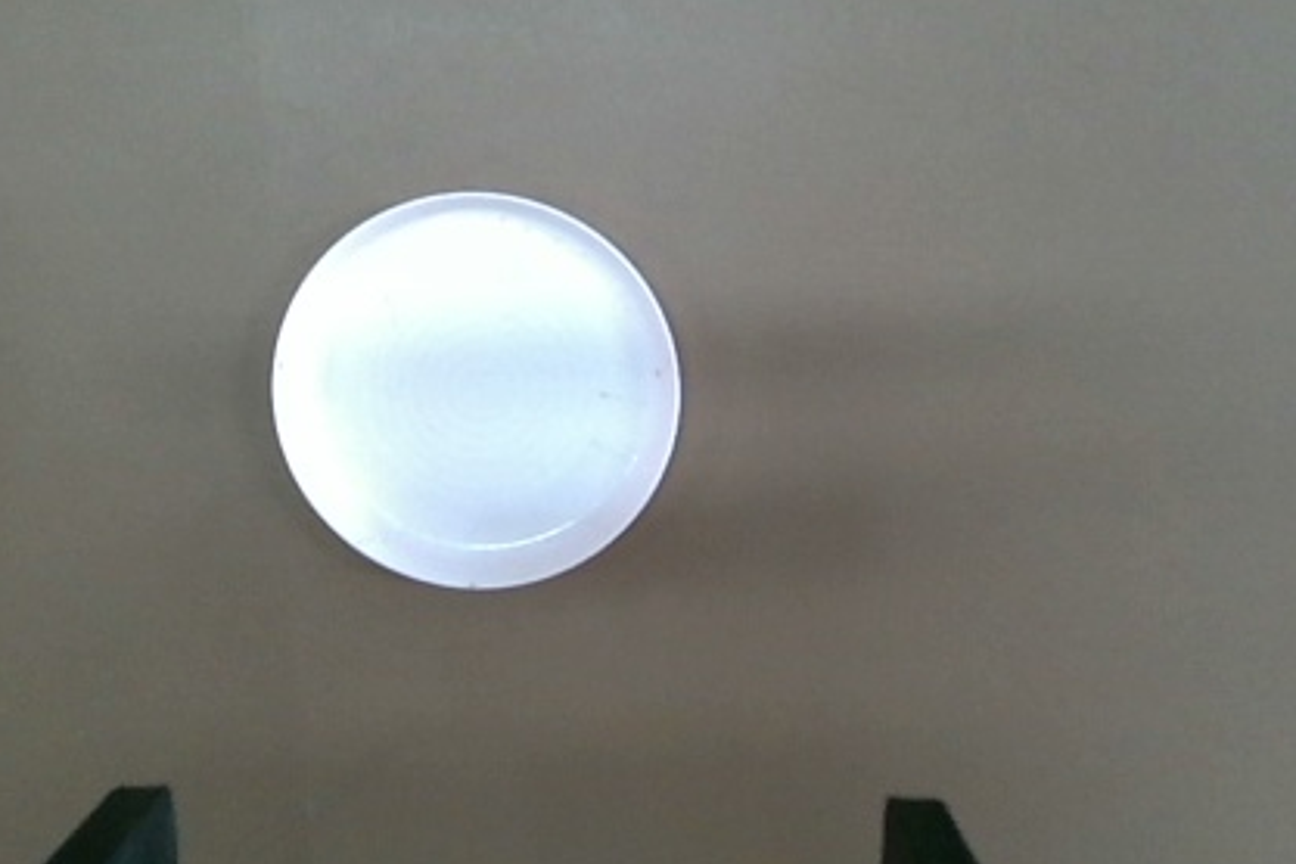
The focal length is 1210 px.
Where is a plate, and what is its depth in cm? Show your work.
Location: (477, 374)
Opposite edges: (275, 391), (679, 391)
Size in pixels = 679 - 275 = 404 px
Real size ~ 18.5 cm
Distance = focal length * real size / size in pixels = 1210 * 18.5 / 404 = 55.4 cm
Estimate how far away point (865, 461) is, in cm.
57.8
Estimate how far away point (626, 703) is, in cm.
60.1
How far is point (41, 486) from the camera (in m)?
0.57
